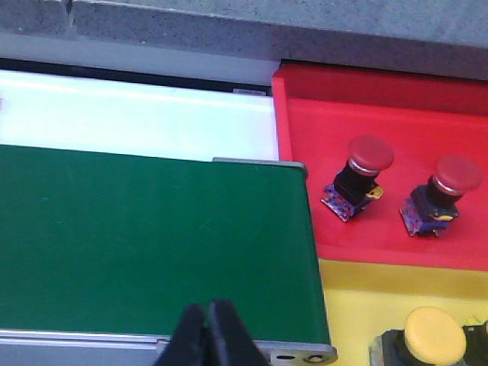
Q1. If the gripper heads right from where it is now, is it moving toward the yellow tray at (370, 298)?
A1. Yes.

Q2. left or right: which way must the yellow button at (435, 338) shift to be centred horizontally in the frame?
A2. Left.

